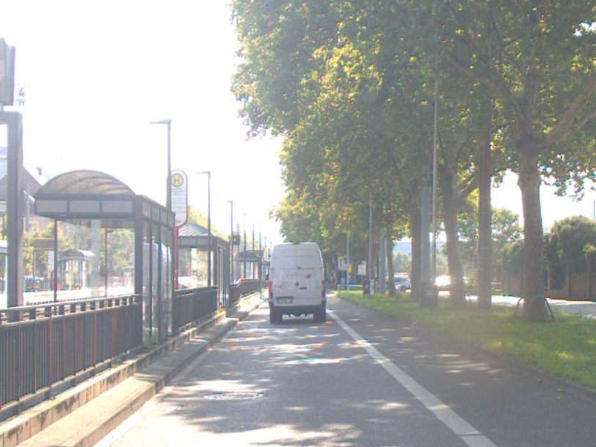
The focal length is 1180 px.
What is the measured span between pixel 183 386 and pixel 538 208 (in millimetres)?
18821

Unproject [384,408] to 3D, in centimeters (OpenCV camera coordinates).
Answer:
(101, 207, 1374)

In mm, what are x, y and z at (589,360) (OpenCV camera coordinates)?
(4622, 2063, 18452)

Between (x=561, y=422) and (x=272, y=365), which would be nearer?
(x=561, y=422)

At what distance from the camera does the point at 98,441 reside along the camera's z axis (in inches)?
450

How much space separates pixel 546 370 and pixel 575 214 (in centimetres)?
5134

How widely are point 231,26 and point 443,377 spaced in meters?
20.1

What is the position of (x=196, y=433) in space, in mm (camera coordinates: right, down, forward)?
(-1036, 2042, 11954)

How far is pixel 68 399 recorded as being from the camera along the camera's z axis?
12539mm

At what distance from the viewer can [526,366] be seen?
1825 cm

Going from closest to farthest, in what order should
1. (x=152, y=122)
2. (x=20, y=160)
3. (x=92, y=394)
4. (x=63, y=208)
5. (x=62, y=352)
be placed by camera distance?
1. (x=20, y=160)
2. (x=62, y=352)
3. (x=92, y=394)
4. (x=63, y=208)
5. (x=152, y=122)

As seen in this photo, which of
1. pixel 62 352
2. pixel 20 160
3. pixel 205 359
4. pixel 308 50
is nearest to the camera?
pixel 20 160

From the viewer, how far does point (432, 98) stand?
44.7 meters

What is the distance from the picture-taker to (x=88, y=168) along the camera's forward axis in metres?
20.2

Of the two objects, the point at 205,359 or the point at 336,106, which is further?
the point at 336,106

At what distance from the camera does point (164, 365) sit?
19.5 m

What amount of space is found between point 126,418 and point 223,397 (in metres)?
2.76

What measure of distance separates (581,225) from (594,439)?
5564 centimetres

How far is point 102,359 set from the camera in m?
15.8

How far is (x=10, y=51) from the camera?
1179cm

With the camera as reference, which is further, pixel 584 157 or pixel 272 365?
pixel 584 157

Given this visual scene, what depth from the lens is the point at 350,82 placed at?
1779 inches

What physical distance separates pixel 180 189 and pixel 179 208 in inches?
18.5
